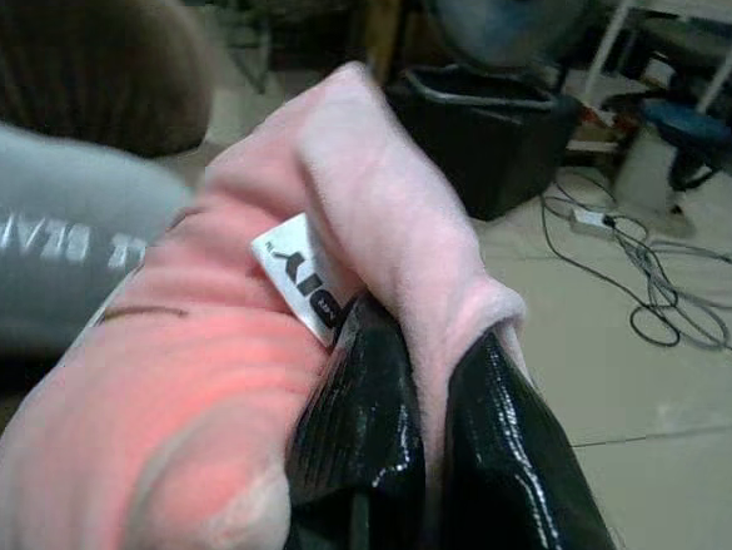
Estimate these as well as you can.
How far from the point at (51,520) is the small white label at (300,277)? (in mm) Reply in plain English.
Around 59 millimeters, point to point.
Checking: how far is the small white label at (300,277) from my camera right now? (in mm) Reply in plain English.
Maybe 112 millimeters.
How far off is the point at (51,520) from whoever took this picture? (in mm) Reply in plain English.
Roughly 78 millimeters from the viewpoint.
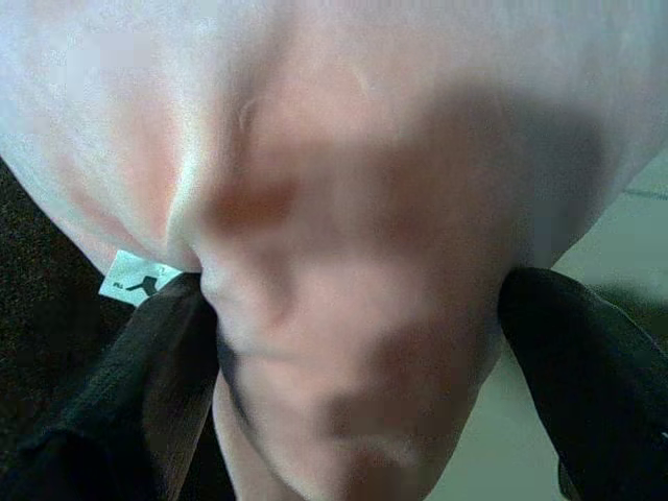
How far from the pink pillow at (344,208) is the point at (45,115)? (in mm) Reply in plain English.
Around 52 millimeters, point to point.
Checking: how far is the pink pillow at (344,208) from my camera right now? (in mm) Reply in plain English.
Maybe 72 millimeters.
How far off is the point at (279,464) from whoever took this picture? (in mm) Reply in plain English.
Roughly 86 millimeters from the viewpoint.
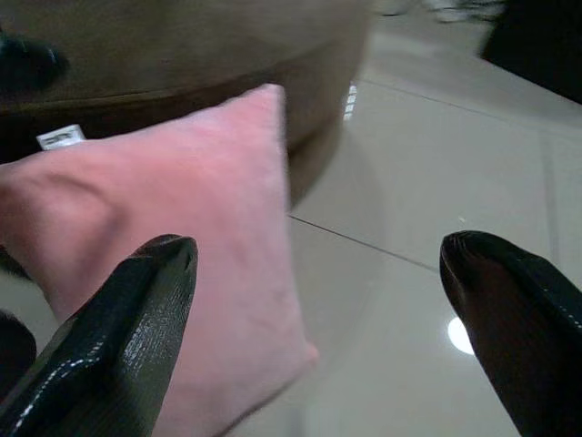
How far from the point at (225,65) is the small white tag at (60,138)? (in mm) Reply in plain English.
Around 162 millimeters, point to point.
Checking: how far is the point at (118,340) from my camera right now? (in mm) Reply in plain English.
Maybe 60 millimeters.
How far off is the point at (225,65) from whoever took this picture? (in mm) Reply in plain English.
Roughly 363 millimeters from the viewpoint.
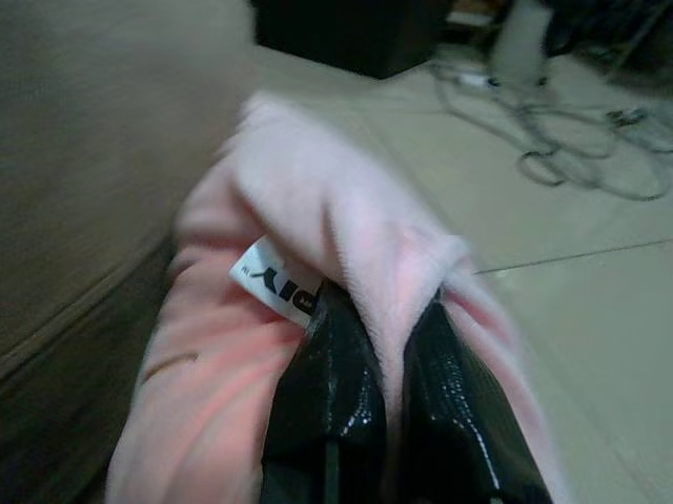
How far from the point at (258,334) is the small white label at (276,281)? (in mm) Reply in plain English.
Around 14 millimeters, point to point.
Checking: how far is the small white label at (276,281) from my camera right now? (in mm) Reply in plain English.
Maybe 115 millimeters.
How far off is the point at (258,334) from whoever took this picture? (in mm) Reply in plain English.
Roughly 110 millimeters from the viewpoint.
